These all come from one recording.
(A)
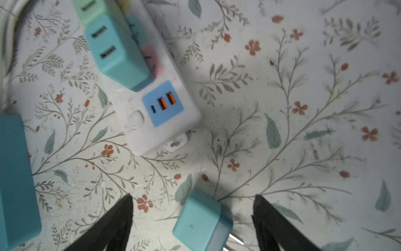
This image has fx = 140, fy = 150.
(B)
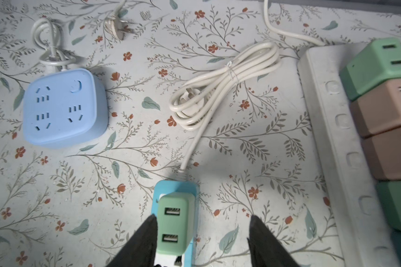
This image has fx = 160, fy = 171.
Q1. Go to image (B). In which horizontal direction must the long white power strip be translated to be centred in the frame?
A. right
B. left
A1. B

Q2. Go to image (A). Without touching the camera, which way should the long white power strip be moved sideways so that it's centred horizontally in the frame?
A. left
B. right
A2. B

